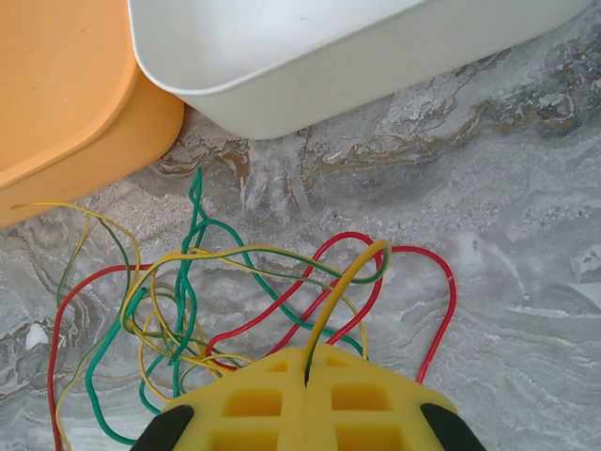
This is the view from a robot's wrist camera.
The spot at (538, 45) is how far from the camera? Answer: 0.201 m from the camera.
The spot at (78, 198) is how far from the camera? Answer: 0.284 m from the camera.
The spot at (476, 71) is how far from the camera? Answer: 0.209 m from the camera.
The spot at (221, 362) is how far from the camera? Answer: 0.220 m from the camera.
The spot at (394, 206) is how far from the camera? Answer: 0.207 m from the camera.
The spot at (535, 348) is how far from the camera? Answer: 0.173 m from the camera.
